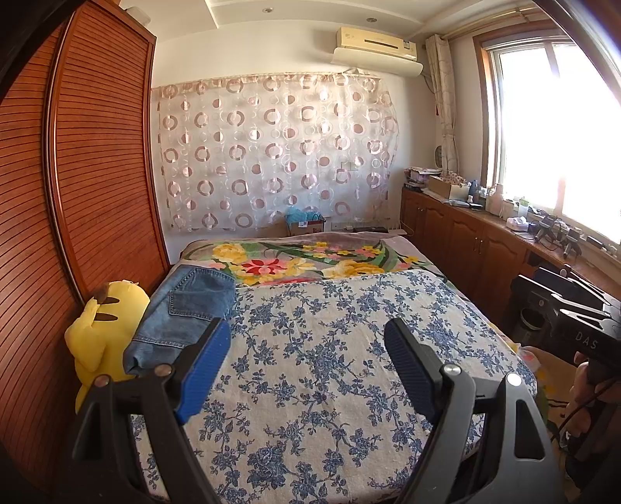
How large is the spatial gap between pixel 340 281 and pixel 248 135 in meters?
1.77

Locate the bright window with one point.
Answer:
(559, 136)

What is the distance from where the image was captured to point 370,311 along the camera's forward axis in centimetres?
47.3

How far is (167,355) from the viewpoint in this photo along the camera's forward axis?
0.943ft

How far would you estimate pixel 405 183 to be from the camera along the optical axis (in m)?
2.21

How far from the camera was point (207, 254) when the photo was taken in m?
1.30

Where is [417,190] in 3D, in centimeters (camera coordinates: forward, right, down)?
(203.1, 103.1, -64.0)

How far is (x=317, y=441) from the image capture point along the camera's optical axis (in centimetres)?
23.3

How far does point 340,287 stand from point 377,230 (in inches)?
71.68

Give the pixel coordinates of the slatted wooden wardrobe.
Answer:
(78, 194)

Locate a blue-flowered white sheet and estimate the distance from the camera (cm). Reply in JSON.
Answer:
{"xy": [330, 372], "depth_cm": 33.9}

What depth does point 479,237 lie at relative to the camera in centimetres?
131.1

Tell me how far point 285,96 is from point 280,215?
1.11 meters

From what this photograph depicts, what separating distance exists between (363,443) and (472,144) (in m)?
2.29

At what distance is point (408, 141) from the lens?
6.695 feet

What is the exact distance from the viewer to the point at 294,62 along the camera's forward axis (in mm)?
1596

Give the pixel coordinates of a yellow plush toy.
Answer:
(101, 330)

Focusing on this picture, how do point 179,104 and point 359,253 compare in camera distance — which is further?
point 179,104

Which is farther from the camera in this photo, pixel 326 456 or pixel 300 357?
pixel 300 357

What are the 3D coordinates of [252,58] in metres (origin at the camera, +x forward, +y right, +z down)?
(1.525, -0.495, -1.772)

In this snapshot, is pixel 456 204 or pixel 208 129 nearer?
pixel 456 204
